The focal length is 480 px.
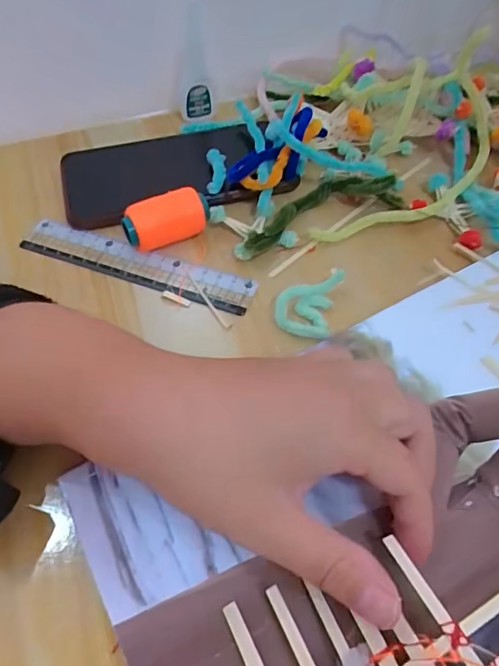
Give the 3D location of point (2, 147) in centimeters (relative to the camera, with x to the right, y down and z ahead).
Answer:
(-19.0, -14.2, 36.7)

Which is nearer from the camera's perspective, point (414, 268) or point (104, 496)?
point (104, 496)

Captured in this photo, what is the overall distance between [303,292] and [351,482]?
0.114m

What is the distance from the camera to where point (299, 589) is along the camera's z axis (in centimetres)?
19.6

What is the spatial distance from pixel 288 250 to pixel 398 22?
319 mm

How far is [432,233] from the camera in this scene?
323mm

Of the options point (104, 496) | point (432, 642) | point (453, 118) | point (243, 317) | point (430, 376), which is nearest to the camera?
point (432, 642)

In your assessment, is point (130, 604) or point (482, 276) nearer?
point (130, 604)

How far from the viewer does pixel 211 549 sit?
0.680 ft

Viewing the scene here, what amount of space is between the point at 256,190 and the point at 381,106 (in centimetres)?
16.1

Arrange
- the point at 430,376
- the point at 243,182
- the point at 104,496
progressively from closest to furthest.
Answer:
the point at 104,496 → the point at 430,376 → the point at 243,182

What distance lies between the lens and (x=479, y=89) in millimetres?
368

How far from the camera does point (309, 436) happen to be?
0.172 meters

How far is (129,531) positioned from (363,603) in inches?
4.02

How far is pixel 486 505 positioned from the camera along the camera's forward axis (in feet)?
0.721

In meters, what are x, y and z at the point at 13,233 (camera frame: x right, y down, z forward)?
(-0.189, -0.080, 0.382)

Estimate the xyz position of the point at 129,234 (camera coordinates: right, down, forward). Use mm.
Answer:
(-76, -62, 303)

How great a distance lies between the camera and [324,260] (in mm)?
319

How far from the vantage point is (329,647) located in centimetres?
18.1

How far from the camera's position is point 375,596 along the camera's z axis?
169 millimetres

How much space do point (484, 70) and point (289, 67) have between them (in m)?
0.161

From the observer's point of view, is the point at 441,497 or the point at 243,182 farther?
the point at 243,182

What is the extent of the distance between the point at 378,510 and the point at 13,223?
13.37 inches
